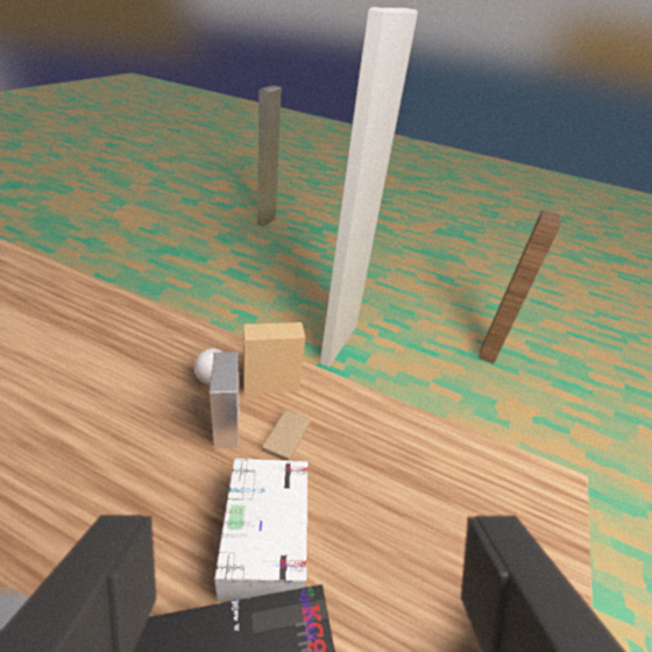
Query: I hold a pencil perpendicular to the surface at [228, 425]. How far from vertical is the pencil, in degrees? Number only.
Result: 90
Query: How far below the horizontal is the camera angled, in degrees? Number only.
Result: 38
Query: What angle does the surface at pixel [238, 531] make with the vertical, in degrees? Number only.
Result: 90
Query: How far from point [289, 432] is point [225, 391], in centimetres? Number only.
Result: 10
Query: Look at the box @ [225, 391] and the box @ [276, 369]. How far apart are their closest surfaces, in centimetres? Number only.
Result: 2
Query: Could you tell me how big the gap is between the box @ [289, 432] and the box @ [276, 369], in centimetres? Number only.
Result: 3
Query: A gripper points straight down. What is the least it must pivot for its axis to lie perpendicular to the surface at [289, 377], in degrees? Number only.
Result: 90
